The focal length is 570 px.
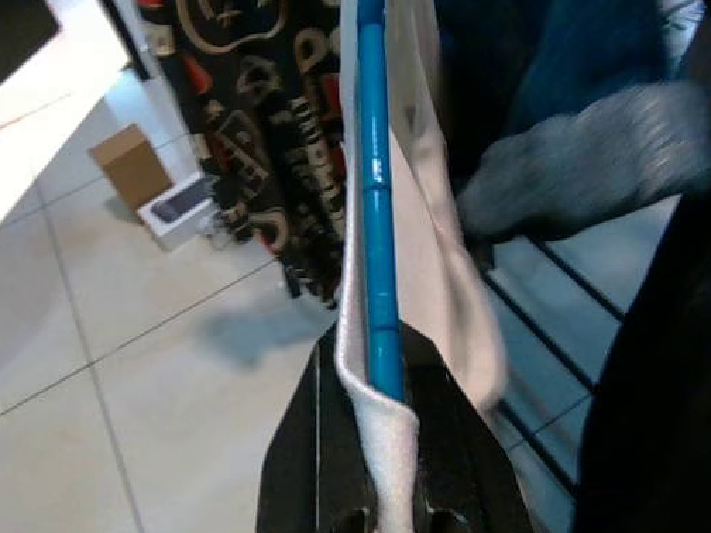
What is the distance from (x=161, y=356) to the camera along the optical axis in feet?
3.370

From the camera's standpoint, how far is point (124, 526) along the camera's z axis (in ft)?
2.810

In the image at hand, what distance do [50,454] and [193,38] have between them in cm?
77.5

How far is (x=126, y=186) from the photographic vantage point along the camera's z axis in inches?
46.19

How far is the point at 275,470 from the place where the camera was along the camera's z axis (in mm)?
69

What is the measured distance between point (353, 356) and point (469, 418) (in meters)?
0.017

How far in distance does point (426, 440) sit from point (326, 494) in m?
0.015

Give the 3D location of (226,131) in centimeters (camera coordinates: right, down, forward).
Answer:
(-14.1, -14.6, 61.0)

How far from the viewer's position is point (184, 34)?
52.0 cm

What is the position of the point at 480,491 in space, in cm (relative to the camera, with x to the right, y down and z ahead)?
(1.5, 2.6, 6.8)

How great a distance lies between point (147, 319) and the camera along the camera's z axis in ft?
3.562

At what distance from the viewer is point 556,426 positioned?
81.6 centimetres

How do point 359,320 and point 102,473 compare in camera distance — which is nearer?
point 359,320

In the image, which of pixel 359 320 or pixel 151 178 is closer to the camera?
pixel 359 320

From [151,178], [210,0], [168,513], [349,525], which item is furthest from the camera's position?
[151,178]

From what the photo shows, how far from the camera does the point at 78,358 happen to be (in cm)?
105.3

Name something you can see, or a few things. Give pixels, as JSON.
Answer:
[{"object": "blue hanger", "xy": [373, 141]}]

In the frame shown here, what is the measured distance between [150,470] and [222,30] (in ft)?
2.285
